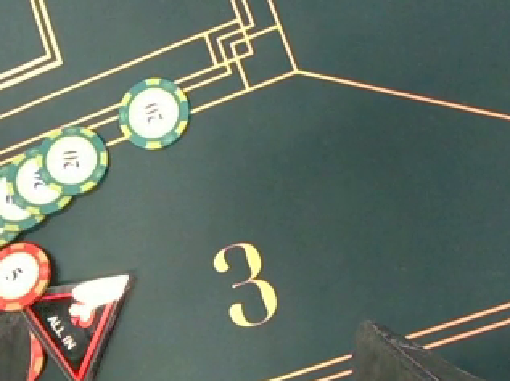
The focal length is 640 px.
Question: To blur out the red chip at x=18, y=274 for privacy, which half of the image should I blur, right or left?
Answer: left

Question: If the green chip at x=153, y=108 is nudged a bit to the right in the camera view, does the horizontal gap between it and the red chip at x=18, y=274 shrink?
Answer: no

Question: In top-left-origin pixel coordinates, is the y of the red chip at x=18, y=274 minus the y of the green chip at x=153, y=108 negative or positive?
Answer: positive

